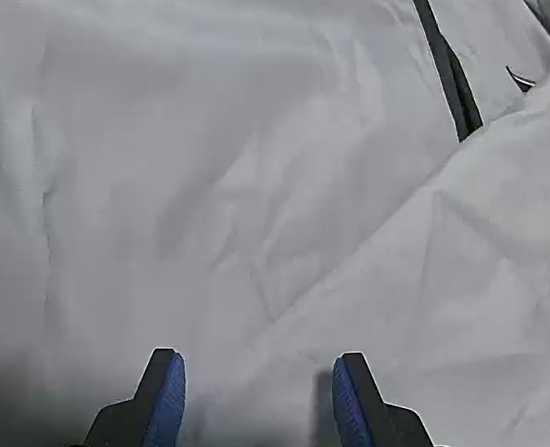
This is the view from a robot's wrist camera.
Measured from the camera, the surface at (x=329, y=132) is 18.0 centimeters away.
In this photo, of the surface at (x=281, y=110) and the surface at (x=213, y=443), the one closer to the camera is the surface at (x=213, y=443).
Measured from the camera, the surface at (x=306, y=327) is 13.5 centimeters away.
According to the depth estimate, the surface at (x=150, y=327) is 12.0 centimeters from the camera.
